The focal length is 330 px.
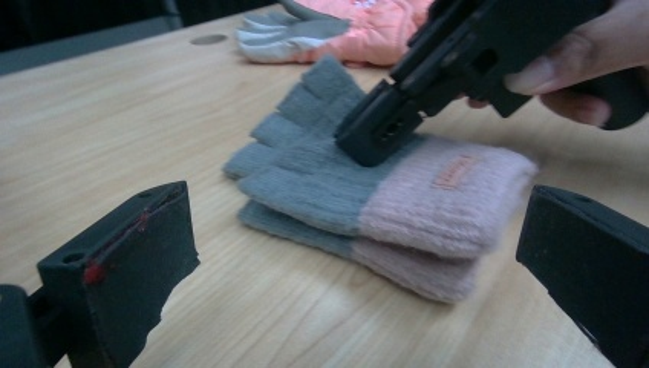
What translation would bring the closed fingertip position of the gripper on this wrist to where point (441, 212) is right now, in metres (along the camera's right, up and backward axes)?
(0.035, -0.003, -0.014)

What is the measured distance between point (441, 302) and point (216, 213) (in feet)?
0.406

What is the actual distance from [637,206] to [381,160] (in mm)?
141

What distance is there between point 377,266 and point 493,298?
0.164 feet

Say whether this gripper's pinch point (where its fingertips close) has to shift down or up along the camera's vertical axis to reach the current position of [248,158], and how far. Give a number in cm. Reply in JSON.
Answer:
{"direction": "up", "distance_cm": 2.3}

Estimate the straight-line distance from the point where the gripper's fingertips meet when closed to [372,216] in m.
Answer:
0.030

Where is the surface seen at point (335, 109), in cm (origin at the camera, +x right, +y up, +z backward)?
(0.7, 4.4, -19.8)

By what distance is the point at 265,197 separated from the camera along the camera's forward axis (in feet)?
0.541

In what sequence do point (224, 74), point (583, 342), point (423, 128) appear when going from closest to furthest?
point (583, 342)
point (423, 128)
point (224, 74)

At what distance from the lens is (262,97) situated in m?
0.302

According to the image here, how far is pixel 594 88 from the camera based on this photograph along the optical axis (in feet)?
0.524

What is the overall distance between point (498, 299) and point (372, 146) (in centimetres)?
8.7

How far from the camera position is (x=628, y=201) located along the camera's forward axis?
18.0 cm

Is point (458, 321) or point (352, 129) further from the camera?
point (352, 129)

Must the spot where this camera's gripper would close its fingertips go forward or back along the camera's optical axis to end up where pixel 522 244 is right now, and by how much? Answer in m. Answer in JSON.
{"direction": "back", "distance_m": 0.022}

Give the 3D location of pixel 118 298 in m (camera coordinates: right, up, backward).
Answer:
(-0.038, -0.021, -0.061)

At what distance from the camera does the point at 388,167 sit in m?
0.165

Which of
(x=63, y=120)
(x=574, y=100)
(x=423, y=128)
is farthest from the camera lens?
(x=63, y=120)

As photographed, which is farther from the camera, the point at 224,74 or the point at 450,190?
the point at 224,74

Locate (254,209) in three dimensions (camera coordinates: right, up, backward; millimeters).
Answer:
(-37, -13, -176)

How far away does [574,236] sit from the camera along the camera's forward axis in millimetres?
75

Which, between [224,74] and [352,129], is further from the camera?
[224,74]

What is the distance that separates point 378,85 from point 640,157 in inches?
7.10

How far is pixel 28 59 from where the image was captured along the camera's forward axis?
49.17 inches

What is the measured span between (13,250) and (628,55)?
0.979 ft

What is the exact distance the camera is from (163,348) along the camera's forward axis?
12.9cm

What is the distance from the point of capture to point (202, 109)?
0.947 feet
